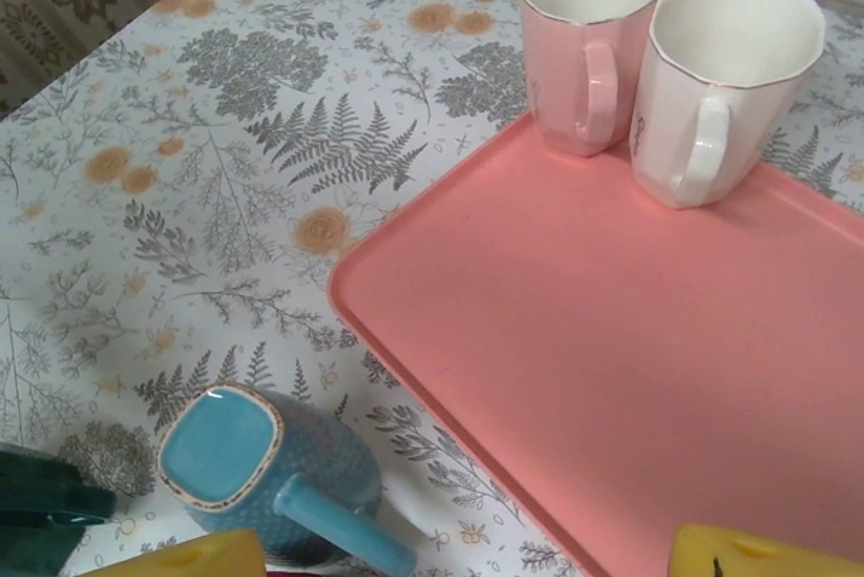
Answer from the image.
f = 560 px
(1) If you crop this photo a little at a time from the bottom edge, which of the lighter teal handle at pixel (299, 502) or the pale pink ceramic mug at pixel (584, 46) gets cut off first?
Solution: The lighter teal handle.
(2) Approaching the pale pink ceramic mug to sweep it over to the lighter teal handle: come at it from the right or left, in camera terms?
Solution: Right.
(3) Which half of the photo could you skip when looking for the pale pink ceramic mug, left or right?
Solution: Left.
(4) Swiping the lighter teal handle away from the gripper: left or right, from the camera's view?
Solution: Left.
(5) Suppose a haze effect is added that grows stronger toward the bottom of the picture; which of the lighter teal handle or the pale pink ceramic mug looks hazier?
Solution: The lighter teal handle.
